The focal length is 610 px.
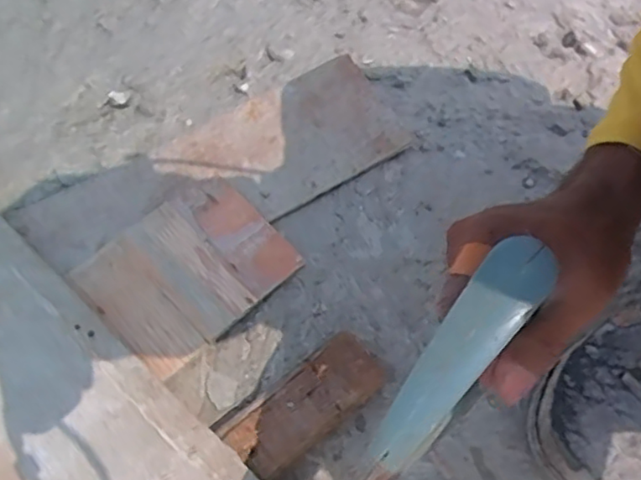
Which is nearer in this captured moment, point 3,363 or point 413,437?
point 413,437

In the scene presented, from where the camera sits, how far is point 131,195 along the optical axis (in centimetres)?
56.0

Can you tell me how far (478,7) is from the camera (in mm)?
733

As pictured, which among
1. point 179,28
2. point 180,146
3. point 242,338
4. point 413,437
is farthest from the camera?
point 179,28

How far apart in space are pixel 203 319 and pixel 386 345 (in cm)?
15.2

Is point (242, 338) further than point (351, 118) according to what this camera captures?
No

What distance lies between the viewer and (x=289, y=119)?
23.91 inches

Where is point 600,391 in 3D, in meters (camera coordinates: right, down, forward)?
(0.205, 0.111, 0.447)

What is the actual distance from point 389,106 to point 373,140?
0.044m

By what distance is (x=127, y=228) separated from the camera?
1.749ft

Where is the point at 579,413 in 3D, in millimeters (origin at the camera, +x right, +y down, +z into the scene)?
(186, 124, 438)

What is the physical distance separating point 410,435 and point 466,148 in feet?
1.370

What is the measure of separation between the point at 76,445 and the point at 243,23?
490mm

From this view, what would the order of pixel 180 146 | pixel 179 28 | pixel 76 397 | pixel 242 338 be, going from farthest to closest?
1. pixel 179 28
2. pixel 180 146
3. pixel 242 338
4. pixel 76 397

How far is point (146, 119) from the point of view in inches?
24.40

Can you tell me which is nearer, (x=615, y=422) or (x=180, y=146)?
(x=615, y=422)

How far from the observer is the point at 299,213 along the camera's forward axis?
57.3 cm

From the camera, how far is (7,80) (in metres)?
0.645

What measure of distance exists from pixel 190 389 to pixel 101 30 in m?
0.438

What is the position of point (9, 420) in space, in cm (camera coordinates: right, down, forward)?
(-21.2, 12.3, 41.7)

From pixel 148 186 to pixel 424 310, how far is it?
276mm

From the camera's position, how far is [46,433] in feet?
1.360

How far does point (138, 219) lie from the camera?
1.778 feet
